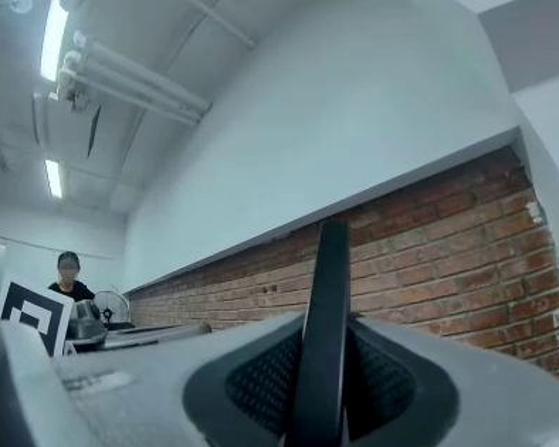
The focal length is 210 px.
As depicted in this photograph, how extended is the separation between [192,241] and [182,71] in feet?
5.341

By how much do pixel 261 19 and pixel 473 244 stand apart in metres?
2.105

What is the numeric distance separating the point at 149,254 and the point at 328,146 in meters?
2.391

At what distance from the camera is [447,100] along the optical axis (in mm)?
450

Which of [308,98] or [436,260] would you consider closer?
[436,260]

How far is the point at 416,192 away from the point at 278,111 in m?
0.803

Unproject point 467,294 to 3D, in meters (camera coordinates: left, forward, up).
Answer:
(-0.528, 0.460, -0.223)

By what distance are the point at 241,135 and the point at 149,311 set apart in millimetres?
2609

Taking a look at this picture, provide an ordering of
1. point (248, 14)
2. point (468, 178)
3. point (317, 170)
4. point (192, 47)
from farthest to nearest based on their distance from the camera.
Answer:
point (192, 47), point (248, 14), point (317, 170), point (468, 178)

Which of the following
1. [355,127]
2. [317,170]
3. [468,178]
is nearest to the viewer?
[468,178]

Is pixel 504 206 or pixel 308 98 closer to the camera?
pixel 504 206

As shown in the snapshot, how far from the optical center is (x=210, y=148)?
1.582 meters

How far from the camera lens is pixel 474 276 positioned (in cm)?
45.3

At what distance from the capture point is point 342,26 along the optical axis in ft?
2.735

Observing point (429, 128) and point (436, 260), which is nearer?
point (429, 128)

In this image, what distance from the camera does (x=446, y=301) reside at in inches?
19.82

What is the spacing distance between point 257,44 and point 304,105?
1199 millimetres

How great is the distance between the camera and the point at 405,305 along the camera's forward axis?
23.48 inches

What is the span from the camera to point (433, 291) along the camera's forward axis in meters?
0.538

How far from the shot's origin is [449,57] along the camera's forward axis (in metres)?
0.443

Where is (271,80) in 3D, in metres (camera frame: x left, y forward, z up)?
(0.081, 1.180, 0.883)

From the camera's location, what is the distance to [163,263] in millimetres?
1900

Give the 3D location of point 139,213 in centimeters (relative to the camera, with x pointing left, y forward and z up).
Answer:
(224.8, 328.1, 12.4)
